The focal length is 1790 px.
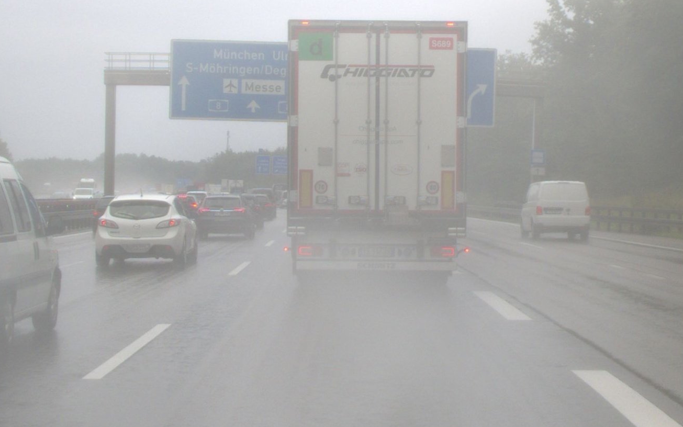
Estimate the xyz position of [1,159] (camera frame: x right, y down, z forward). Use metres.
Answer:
(-3.09, -0.49, 16.35)

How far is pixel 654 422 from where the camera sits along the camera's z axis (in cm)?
1184

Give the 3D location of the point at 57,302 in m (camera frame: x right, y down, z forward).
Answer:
(-2.49, 0.77, 15.73)

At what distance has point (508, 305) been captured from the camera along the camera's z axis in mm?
23712

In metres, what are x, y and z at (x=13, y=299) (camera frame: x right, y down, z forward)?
(-2.86, 0.74, 15.70)

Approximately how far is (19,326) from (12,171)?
6.07ft

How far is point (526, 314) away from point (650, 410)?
9.52 meters

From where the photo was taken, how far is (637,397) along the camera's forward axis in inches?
523

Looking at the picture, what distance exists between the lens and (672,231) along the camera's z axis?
7590cm

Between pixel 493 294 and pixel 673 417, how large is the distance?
13.8 meters

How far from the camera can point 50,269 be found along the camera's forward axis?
1792cm

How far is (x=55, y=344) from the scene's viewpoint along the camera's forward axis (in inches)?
613

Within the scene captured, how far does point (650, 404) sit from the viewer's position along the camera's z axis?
505 inches

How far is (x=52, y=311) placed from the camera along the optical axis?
18.3 meters

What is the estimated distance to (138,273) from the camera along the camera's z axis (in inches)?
1378
